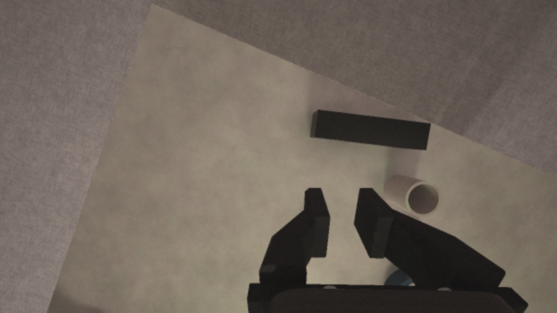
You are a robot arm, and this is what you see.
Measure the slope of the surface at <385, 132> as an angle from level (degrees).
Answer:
~0°
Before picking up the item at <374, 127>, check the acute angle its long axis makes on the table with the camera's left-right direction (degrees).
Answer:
~7°
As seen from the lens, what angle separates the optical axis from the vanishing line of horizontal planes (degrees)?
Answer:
~85°
